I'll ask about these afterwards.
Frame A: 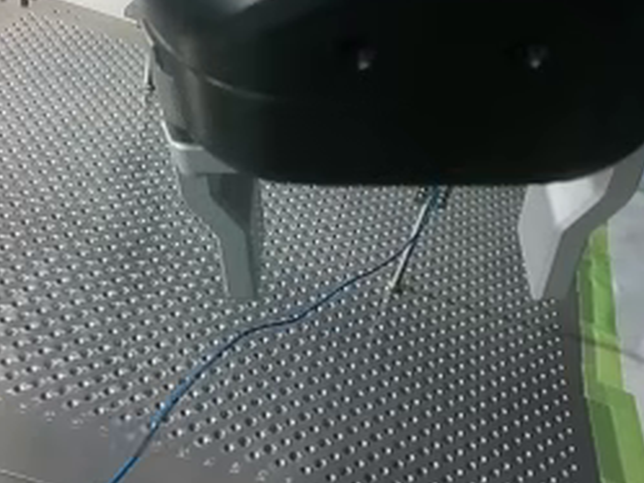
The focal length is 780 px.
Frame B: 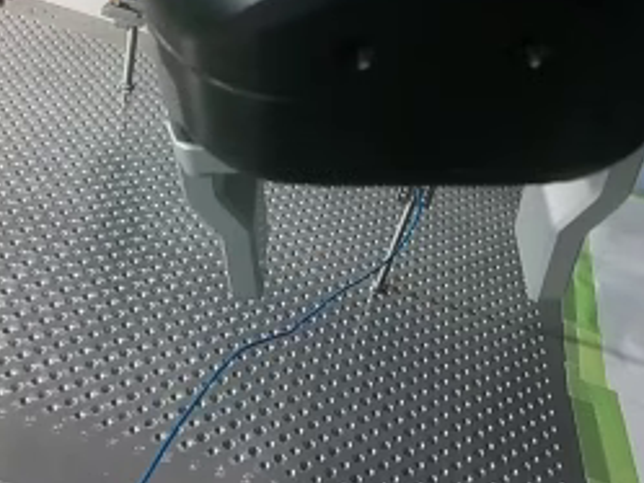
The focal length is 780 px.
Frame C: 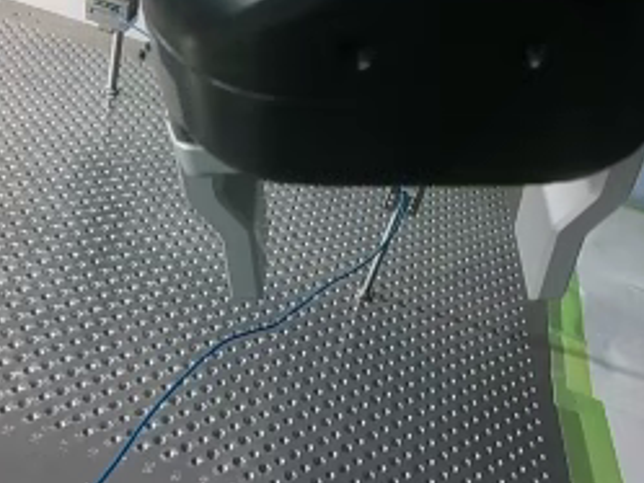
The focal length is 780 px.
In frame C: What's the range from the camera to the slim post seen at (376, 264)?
Roughly 75.6 cm from the viewpoint.
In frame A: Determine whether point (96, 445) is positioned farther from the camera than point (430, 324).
No
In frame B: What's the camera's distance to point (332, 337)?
71.0 cm from the camera.
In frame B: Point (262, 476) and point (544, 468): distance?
It comes to 24.2 cm.
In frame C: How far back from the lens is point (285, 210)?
The depth is 85.9 cm.
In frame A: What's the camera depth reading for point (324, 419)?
Roughly 63.1 cm from the viewpoint.
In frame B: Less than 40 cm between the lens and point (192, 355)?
No
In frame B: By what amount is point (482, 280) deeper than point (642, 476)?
Point (482, 280) sits 16.3 cm further back.
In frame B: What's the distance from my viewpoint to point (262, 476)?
It's 57.3 cm away.
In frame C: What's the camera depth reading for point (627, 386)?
The depth is 78.5 cm.
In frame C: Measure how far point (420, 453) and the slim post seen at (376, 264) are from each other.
Around 19.4 cm, point to point.
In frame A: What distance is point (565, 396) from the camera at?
I'd say 72.3 cm.
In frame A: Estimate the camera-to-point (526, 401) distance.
The camera is 70.5 cm from point (526, 401).
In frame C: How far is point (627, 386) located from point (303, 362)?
My estimate is 34.1 cm.
